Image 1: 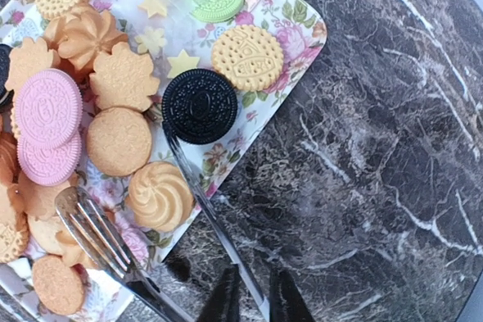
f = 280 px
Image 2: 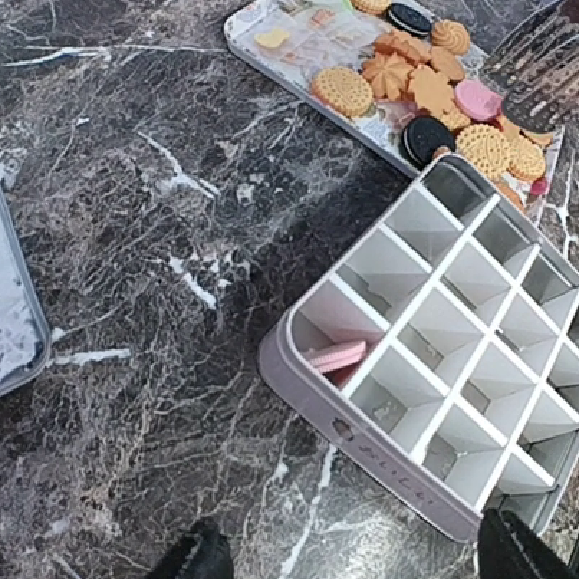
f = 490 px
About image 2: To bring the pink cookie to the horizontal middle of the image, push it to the left.
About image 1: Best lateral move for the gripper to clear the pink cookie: right.
